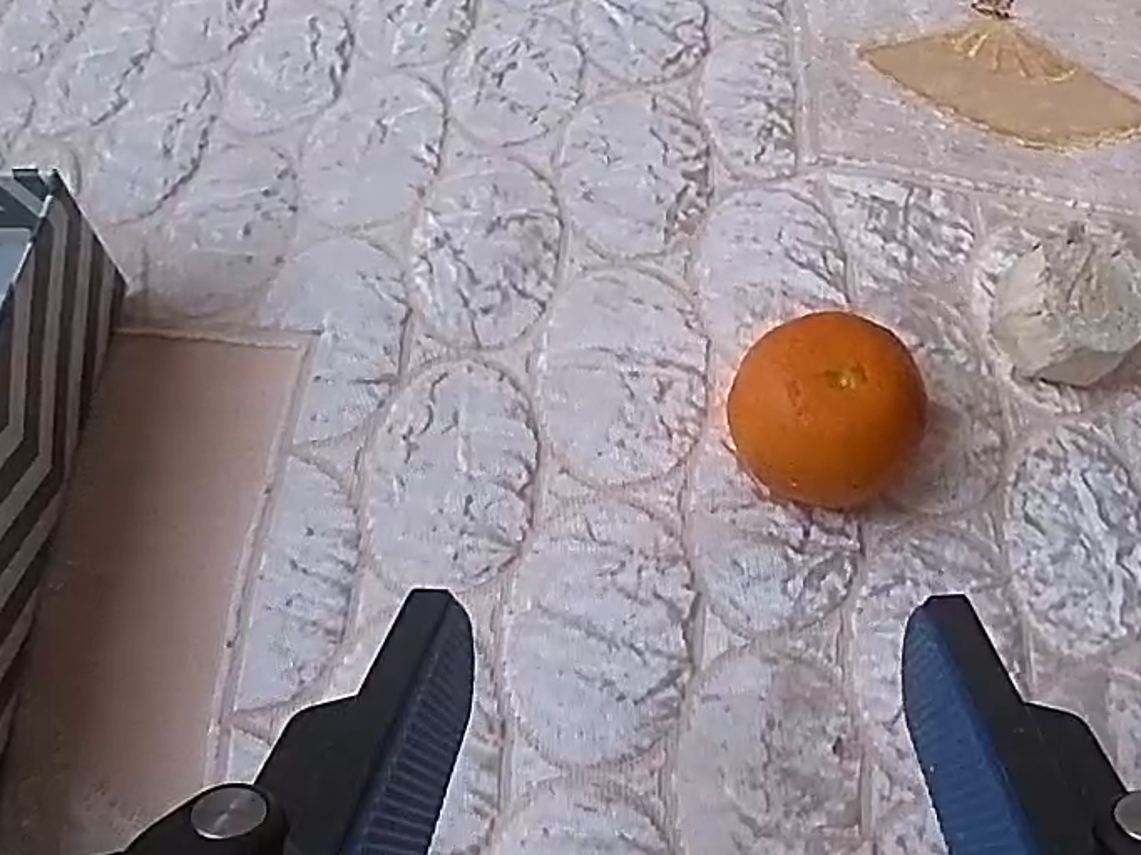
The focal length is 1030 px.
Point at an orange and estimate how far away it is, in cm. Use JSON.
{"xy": [830, 404], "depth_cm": 15.9}
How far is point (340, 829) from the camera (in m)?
0.076
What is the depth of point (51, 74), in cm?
21.6
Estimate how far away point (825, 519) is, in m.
0.173
